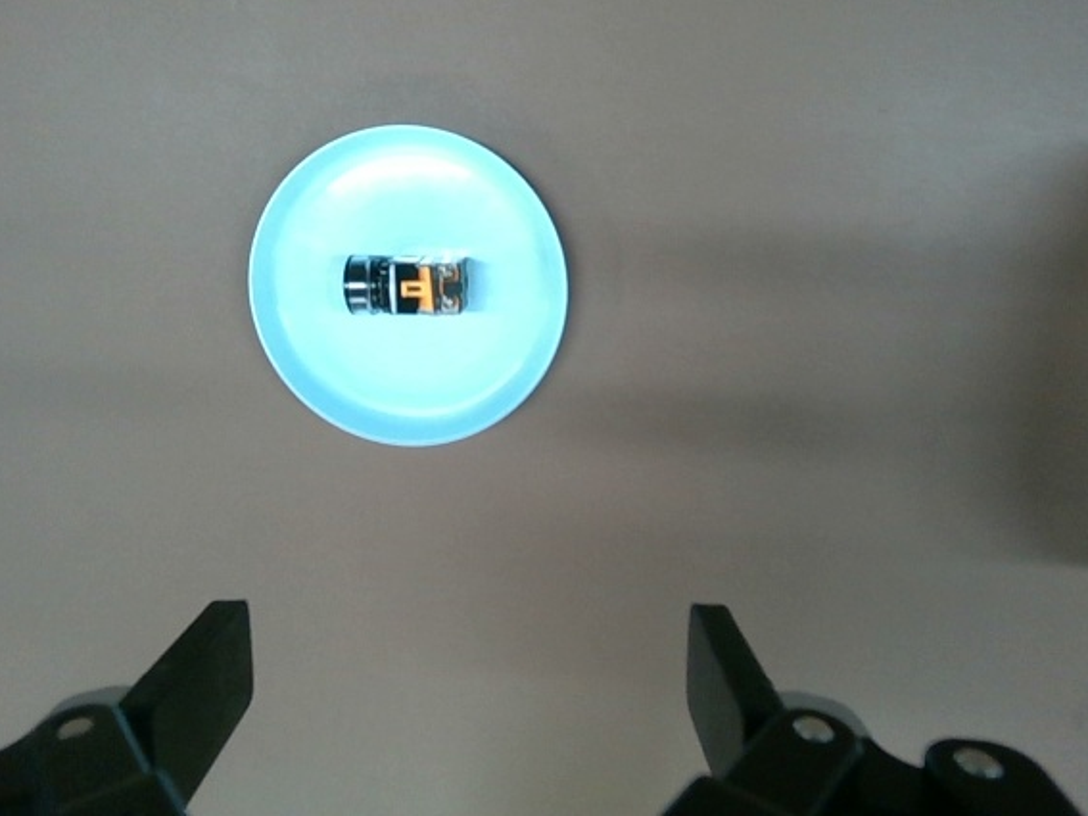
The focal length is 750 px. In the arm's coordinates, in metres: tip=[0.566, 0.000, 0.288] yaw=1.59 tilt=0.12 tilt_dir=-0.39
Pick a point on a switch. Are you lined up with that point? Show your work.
Switch: at (409, 288)
Spot straight below the gripper: (521, 373)
Error right in the image ≈ -0.059 m
Error up in the image ≈ 0.054 m
Image right, in the arm's axes = (cos(yaw), sin(yaw)) = (cos(1.59), sin(1.59)) = (-0.019, 1.000)
Image up, in the arm's axes = (-sin(yaw), cos(yaw)) = (-1.000, -0.019)
Move = error right * image right + error up * image up = -0.059 * (-0.019, 1.000) + 0.054 * (-1.000, -0.019) = (-0.053, -0.060) m
New position = tip + move = (0.566, 0.000) + (-0.053, -0.060) = (0.513, -0.060) m
Length of the move = sqrt((-0.053)^2 + (-0.060)^2) = 0.080 m
Lined up (within 0.02 m)? 0.080 >= 0.02, so no
